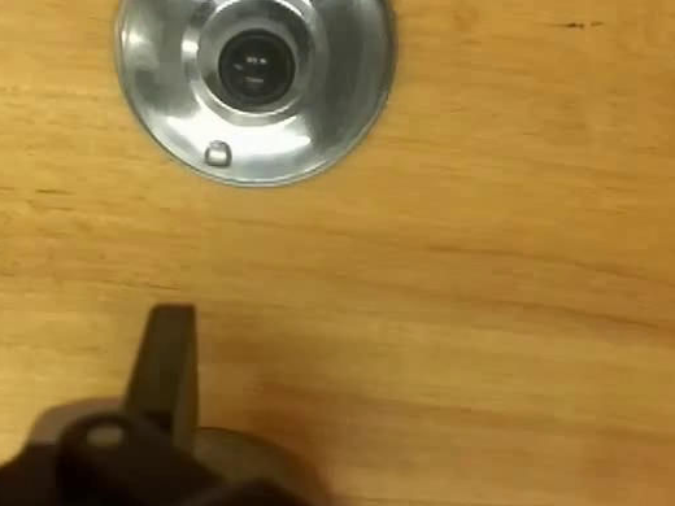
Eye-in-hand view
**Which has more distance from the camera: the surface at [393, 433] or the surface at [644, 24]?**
surface at [393, 433]

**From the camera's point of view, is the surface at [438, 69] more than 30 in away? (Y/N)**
N.

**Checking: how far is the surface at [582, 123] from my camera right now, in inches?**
13.8

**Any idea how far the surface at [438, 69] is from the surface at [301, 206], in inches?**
2.8

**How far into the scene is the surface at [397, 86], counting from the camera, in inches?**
13.3

